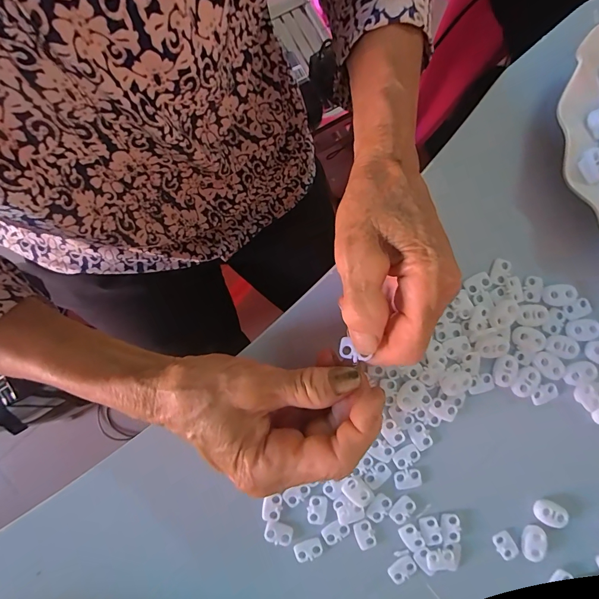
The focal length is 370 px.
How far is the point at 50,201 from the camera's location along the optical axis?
0.756 feet

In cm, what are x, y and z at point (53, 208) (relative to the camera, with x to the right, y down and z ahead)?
(-15.8, -5.8, 23.5)

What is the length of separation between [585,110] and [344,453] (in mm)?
271

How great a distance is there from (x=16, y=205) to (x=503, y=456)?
1.146 ft

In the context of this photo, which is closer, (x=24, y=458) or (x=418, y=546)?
(x=418, y=546)

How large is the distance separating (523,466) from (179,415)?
0.755 ft

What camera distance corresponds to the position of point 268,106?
1.099 feet

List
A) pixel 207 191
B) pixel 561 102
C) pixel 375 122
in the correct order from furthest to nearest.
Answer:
pixel 207 191, pixel 561 102, pixel 375 122

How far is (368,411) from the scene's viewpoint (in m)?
0.183

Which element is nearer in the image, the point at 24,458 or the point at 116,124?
the point at 116,124

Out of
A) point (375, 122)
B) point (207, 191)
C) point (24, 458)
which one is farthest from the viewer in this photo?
point (24, 458)

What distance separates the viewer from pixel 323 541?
0.244 m

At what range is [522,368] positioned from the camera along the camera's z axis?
0.251 meters

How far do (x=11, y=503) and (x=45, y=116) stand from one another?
3.476 feet

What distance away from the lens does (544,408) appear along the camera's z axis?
0.827 ft

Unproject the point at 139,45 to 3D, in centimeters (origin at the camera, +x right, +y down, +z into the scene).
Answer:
(-8.1, -12.9, 18.6)

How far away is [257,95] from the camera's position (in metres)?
0.327

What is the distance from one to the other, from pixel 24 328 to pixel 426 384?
0.260 meters

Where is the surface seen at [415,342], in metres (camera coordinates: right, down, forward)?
(0.056, 0.021, 0.178)

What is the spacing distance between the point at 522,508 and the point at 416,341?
0.558 ft

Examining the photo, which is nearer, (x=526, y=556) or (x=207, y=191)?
(x=526, y=556)

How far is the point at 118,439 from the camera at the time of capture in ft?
3.041

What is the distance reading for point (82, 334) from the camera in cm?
23.2
